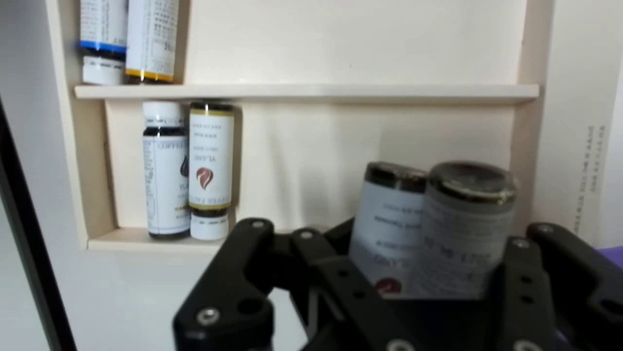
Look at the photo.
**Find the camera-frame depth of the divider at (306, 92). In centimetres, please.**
19.0 centimetres

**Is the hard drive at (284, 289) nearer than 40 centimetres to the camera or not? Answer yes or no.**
Not found

